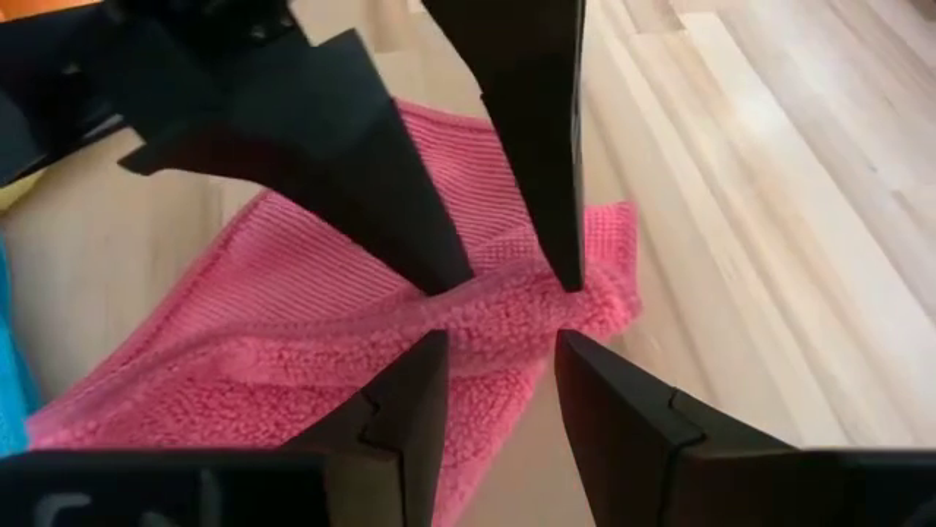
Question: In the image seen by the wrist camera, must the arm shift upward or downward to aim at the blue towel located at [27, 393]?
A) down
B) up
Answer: A)

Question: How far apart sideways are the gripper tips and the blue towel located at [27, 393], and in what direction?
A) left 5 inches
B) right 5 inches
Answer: A)

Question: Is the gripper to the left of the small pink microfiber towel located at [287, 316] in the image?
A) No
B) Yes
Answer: A)

